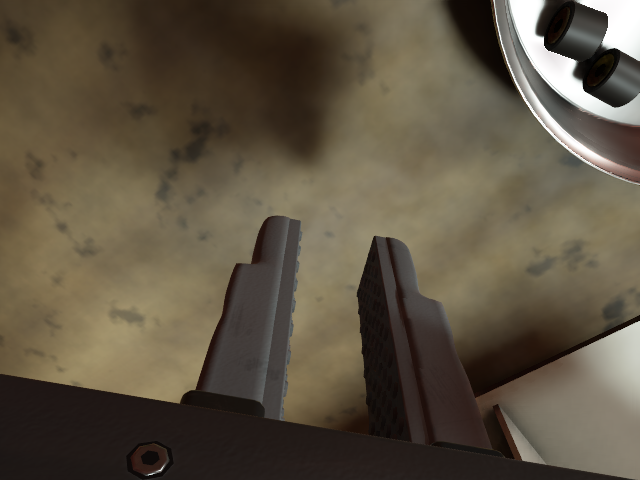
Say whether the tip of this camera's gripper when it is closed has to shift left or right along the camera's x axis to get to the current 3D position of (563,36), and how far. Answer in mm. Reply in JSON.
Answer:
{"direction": "right", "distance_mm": 69}

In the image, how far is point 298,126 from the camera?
0.20 meters

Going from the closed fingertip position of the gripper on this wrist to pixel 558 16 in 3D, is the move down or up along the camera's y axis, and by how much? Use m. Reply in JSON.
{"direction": "up", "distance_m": 0.074}

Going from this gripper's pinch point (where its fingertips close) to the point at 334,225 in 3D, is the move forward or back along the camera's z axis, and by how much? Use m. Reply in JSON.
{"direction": "forward", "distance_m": 0.070}

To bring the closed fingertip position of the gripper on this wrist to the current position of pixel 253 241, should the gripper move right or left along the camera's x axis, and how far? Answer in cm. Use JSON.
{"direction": "left", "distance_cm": 3.2}

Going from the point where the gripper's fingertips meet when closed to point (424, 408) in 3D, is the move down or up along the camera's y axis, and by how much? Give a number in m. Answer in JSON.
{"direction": "down", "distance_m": 0.024}

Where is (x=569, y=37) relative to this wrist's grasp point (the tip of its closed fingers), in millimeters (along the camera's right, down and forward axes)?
(71, -65, 5)

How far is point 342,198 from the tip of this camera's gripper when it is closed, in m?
0.07

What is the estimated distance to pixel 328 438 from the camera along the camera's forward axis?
0.06 metres

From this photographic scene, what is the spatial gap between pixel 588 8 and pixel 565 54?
0.01 meters

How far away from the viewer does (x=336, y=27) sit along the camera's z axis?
0.18m

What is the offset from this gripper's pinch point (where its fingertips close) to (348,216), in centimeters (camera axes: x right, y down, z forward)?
(0.9, -1.5, 6.8)

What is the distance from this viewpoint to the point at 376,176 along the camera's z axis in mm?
211

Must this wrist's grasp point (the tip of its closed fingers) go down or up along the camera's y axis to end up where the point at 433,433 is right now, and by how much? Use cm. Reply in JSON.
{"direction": "down", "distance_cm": 2.6}

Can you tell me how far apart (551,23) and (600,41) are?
0.057 ft

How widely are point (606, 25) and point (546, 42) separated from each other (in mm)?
17

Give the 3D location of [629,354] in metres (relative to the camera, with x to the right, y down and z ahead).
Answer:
(0.146, 0.054, 0.250)

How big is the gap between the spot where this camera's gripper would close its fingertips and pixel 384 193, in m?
0.07

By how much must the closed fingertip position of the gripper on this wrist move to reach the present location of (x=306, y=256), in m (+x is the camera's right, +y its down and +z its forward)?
(-0.009, 0.002, 0.078)

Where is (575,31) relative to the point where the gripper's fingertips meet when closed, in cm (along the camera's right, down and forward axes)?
(7.2, -6.6, 0.4)
